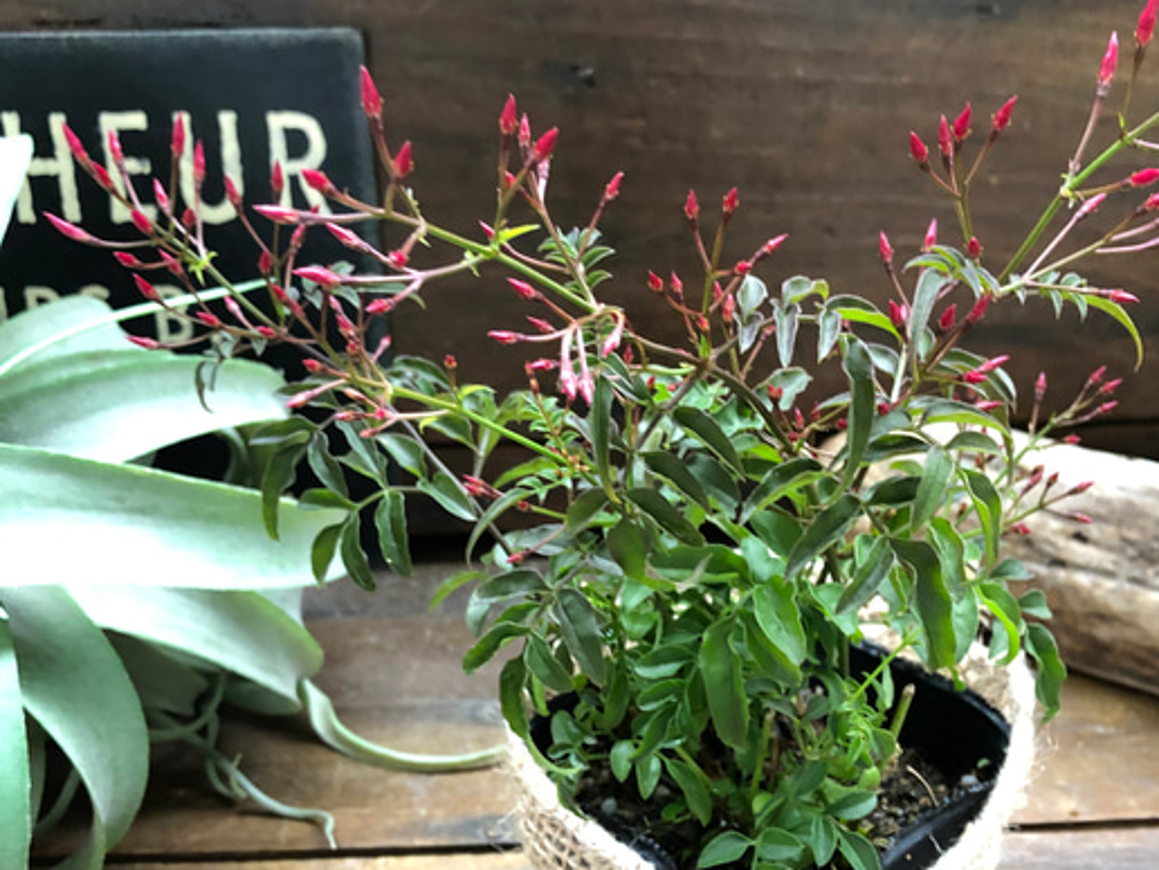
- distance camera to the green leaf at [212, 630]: 45.7 centimetres
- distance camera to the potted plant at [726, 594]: 36.2 centimetres
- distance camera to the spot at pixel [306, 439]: 34.3 centimetres
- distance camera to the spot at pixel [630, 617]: 36.2 centimetres
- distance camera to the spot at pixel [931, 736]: 41.8 centimetres
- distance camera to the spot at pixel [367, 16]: 51.5 centimetres
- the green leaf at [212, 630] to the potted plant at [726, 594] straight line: 16.0 centimetres
